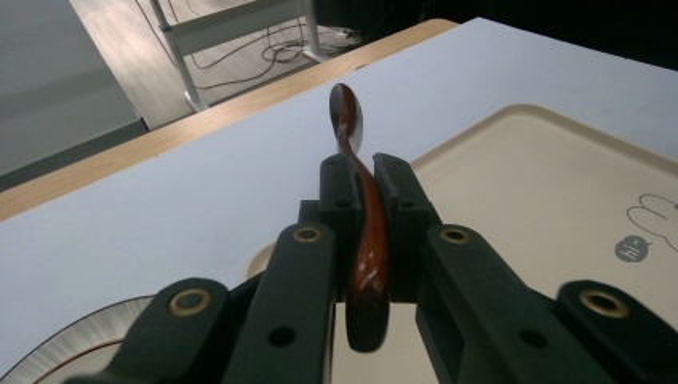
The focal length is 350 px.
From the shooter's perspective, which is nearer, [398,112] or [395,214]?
[395,214]

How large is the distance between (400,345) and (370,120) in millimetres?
276

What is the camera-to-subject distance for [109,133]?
159.8 centimetres

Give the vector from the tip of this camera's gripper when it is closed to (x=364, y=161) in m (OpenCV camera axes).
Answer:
(0.022, -0.030, 0.273)

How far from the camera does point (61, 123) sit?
1.461m

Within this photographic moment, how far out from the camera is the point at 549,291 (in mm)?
254

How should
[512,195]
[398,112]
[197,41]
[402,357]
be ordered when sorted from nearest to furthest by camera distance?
[402,357] → [512,195] → [398,112] → [197,41]

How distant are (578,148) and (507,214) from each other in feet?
0.432

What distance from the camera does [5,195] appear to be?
427 mm

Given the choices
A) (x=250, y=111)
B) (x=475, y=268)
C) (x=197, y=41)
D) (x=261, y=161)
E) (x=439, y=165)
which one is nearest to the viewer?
(x=475, y=268)

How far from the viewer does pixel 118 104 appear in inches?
61.68

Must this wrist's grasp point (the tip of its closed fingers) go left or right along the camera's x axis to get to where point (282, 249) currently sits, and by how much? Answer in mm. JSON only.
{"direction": "left", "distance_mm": 17}

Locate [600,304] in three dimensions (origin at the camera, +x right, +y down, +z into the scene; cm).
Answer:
(4.7, 2.0, 6.2)

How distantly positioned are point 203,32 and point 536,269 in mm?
1823

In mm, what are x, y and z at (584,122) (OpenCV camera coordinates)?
(264, -75, 371)

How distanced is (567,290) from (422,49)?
0.576 metres

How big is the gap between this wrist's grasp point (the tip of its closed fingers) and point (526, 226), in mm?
248

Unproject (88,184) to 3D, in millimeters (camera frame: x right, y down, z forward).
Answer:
(-309, -9, 425)

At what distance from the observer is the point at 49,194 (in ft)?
1.381

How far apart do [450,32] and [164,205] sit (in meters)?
0.538

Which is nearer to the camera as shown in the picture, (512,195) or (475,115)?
(512,195)

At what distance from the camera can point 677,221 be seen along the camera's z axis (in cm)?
28.7

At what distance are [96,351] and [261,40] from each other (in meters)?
2.669

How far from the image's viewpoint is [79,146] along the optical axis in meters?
1.538

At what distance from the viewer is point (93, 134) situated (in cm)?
155.9

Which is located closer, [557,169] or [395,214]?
[395,214]

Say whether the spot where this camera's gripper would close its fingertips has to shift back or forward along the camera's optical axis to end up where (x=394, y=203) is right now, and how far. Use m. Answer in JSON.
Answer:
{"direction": "back", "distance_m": 0.019}
